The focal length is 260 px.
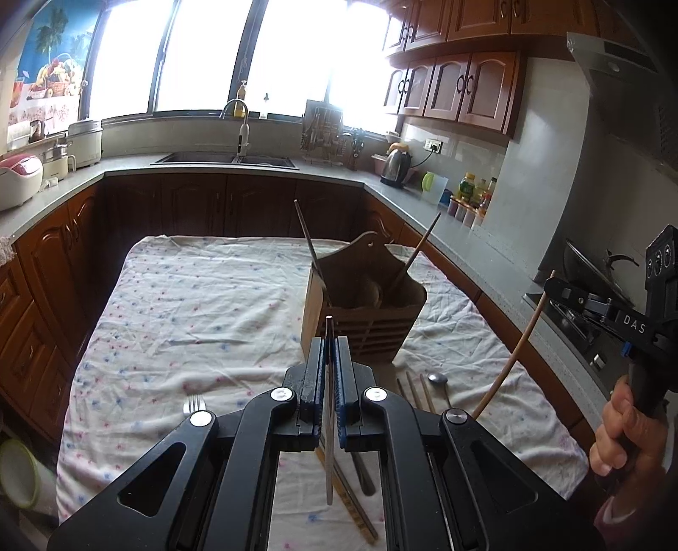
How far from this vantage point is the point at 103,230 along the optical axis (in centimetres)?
101.5

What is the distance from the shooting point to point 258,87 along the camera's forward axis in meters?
1.461

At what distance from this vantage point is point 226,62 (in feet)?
4.251

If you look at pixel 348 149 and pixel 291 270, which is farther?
pixel 348 149

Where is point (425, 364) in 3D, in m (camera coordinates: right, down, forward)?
(0.167, 0.145, 0.401)

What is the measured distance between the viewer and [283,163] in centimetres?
136.5

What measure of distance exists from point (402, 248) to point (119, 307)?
0.703m

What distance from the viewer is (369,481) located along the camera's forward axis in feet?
0.741

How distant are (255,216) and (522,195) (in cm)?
123.5

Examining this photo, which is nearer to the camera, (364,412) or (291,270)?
(364,412)

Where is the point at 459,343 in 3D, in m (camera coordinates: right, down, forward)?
(0.264, 0.128, 0.458)

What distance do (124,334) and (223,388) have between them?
189 millimetres

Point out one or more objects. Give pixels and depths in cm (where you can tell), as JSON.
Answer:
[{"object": "cloth", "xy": [191, 305], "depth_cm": 40.3}, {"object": "wooden holder", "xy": [365, 313], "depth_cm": 31.1}, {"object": "thin metal chopstick", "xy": [329, 445]}]

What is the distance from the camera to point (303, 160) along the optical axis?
1.573 metres

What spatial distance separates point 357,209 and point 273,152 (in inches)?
28.75

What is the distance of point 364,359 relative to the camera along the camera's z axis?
1.224 feet

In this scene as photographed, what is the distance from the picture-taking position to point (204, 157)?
1368 mm

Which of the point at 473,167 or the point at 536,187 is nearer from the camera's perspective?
the point at 536,187
